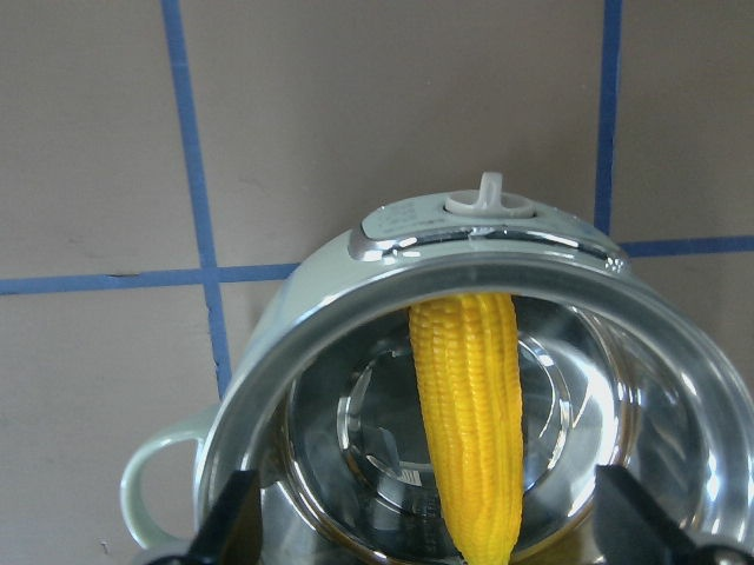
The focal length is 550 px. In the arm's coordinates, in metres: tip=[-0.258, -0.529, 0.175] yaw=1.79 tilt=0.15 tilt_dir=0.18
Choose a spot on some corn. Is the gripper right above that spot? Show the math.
Corn: pixel (464, 336)
Spot straight below the gripper: (407, 355)
Error right in the picture ≈ 0.024 m
Error up in the picture ≈ 0.015 m
Picture right, in the arm's axes = (cos(yaw), sin(yaw)) = (cos(1.79), sin(1.79)) = (-0.217, 0.976)
Picture up, in the arm's axes = (-sin(yaw), cos(yaw)) = (-0.976, -0.217)
Move = error right · picture right + error up · picture up = 0.024 · (-0.217, 0.976) + 0.015 · (-0.976, -0.217) = (-0.020, 0.020) m
New position = tip + move = (-0.258, -0.529) + (-0.020, 0.020) = (-0.278, -0.509) m
Distance to move = √((-0.020)² + 0.020²) = 0.028 m
Lined up (within 0.02 m)? 0.028 ≥ 0.02, so no
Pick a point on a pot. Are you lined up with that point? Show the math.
Pot: pixel (629, 389)
Spot straight below the gripper: (407, 355)
Error right in the picture ≈ 0.107 m
Error up in the picture ≈ -0.020 m
Picture right, in the arm's axes = (cos(yaw), sin(yaw)) = (cos(1.79), sin(1.79)) = (-0.217, 0.976)
Picture up, in the arm's axes = (-sin(yaw), cos(yaw)) = (-0.976, -0.217)
Move = error right · picture right + error up · picture up = 0.107 · (-0.217, 0.976) + (-0.020) · (-0.976, -0.217) = (-0.004, 0.109) m
New position = tip + move = (-0.258, -0.529) + (-0.004, 0.109) = (-0.262, -0.420) m
Distance to move = √((-0.004)² + 0.109²) = 0.109 m
Lined up (within 0.02 m)? 0.109 ≥ 0.02, so no
